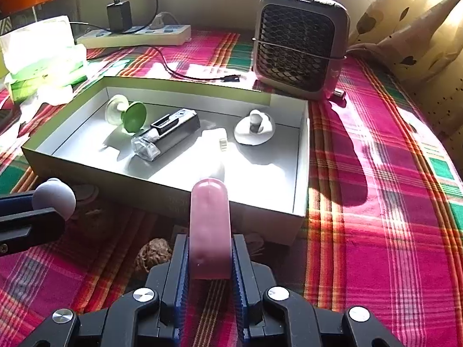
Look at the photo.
> need width of the pink clip located at (209, 210)
1.7 centimetres
> Estimate the distance between the camera and the white power strip located at (173, 35).
(a) 14.3 centimetres
(b) 45.5 centimetres
(c) 25.6 centimetres
(b)
> Depth estimate for the pink clip located at (209, 210), please.
(a) 11.5 centimetres
(b) 2.2 centimetres
(c) 6.7 centimetres
(d) 3.9 centimetres
(a)
> How long is the pink clip located at (209, 210) please?
(a) 8.0 centimetres
(b) 4.6 centimetres
(b)
